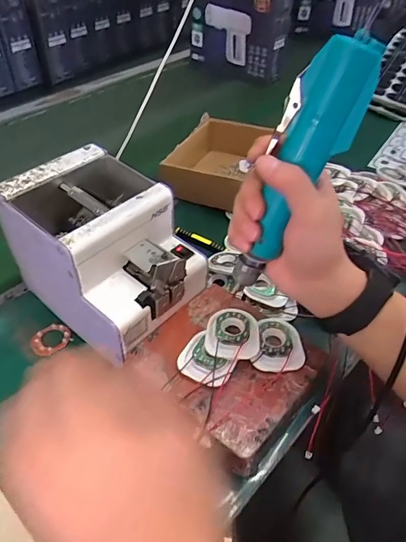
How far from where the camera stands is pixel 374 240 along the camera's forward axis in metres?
0.533

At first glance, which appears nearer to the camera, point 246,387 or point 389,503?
point 246,387

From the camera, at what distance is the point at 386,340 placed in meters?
0.352

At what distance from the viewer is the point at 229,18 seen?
0.926 meters

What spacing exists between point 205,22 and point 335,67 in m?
0.850

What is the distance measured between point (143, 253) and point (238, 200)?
0.121 metres

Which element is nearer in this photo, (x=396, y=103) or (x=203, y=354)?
(x=203, y=354)

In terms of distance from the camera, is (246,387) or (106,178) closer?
(246,387)

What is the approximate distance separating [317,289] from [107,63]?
3.050ft

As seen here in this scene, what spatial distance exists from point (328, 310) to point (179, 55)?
3.028 feet

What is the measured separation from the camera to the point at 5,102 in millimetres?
863

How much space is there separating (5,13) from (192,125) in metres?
0.407

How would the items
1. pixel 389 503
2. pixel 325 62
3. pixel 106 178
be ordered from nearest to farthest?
pixel 325 62 < pixel 106 178 < pixel 389 503

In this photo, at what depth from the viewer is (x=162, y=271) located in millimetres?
385

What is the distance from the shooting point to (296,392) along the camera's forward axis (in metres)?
0.362

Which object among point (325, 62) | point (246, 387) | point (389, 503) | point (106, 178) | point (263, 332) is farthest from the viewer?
point (389, 503)

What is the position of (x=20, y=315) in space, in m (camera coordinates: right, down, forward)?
(-0.203, 0.049, 0.463)

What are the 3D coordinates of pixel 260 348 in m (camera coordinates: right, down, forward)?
(0.052, 0.071, 0.380)

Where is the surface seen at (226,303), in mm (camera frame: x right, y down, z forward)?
(25, 34, 438)

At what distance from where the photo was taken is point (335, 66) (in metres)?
0.255

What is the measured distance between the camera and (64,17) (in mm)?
856

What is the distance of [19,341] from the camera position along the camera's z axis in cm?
44.2

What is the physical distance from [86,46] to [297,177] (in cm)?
86.5
